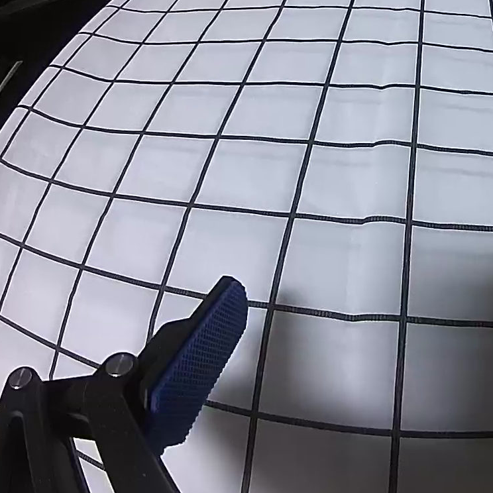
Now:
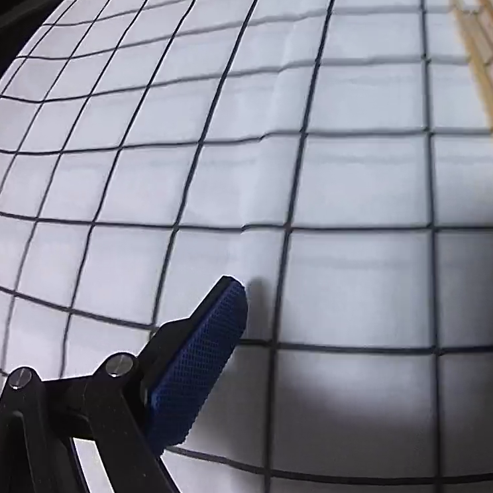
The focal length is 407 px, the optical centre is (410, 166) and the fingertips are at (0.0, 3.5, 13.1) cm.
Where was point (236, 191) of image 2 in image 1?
[354, 187]
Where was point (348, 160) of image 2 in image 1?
[451, 171]
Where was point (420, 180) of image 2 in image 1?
out of view
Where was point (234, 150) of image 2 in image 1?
[346, 152]
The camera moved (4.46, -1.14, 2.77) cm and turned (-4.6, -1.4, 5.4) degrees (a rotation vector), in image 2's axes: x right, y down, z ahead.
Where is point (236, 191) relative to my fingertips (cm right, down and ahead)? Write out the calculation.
Same point in image 1: (354, 187)
Lens distortion: too large to triangulate
Depth ≈ 14.0 cm
Right of the camera ≈ -6.4 cm
Down from the camera ≈ 0.9 cm
From the fingertips = (right, down, depth) − fingertips = (-6.4, 0.9, 14.0) − (0.0, 3.5, 13.1) = (-6.4, -2.6, 0.9) cm
Would the fingertips close on that exact spot? no
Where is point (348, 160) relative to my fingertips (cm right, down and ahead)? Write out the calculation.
Same point in image 1: (451, 171)
Lens distortion: small
With the camera's turn undone = (451, 171) rotated by (4.6, 1.4, -5.4) degrees = (460, 134)
Disparity in x = 460 − 348 = 112 px
Pixels from centre = 460 − 410 = 50 px
Depth = (focal length × move right − pixels from centre × move ahead) ÷ disparity = (407 × 4.46 − 50 × 2.77) ÷ 112 = (1815.22 − 138.5) ÷ 112 = 1676.72 ÷ 112 = 15.0 cm
Right of the camera = (x − centre x) × depth ÷ focal length = (348 − 410) × 15.0 ÷ 407 = -2.3 cm
Down from the camera = (y − centre y) × depth ÷ focal length = (160 − 166) × 15.0 ÷ 407 = -0.2 cm
From the fingertips = (right, down, depth) − fingertips = (-2.3, -0.2, 15.0) − (0.0, 3.5, 13.1) = (-2.3, -3.7, 1.9) cm
Would the fingertips close on that exact spot? no
